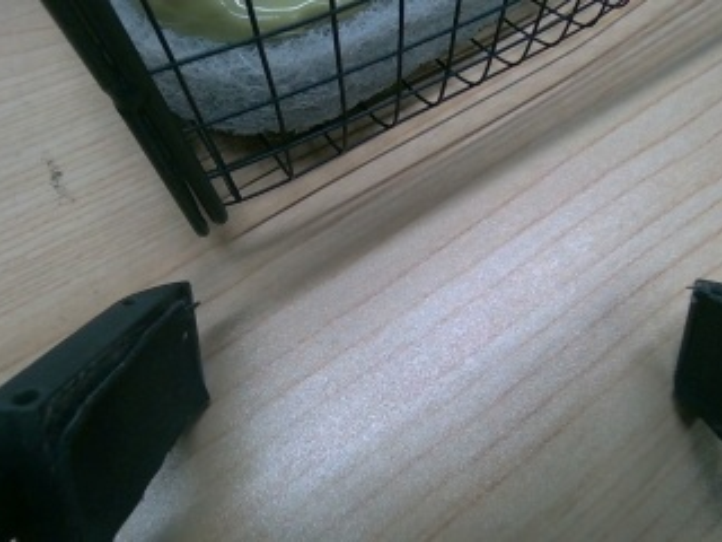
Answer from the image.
is the surface at (556, 477) nearer to camera compared to the surface at (544, 184)
True or false?
true
What is the true 3D distance from the surface at (172, 32) to the surface at (436, 86) (centimeters)? Tell me briefly.
About 6.6 cm, straight-line.
Figure out whether the surface at (183, 62) or the surface at (172, 32) is nearer the camera. Tell me briefly.
the surface at (183, 62)
Between the surface at (472, 310) and the surface at (684, 62), which is at greater depth? Answer in a sentence.
The surface at (684, 62) is the more distant one.
Estimate the real-world distance between the surface at (183, 62) and the surface at (684, 62). Use centimeters. Tell me briefly.
13.4 cm or so.
What's the camera depth reading for the surface at (436, 86) (centimeters)? Tell me briefly.
Close to 13.2 cm.
Between the surface at (544, 184) and the surface at (556, 477), what's the distance (centimeters)? Tell me briefly.
6.6 cm
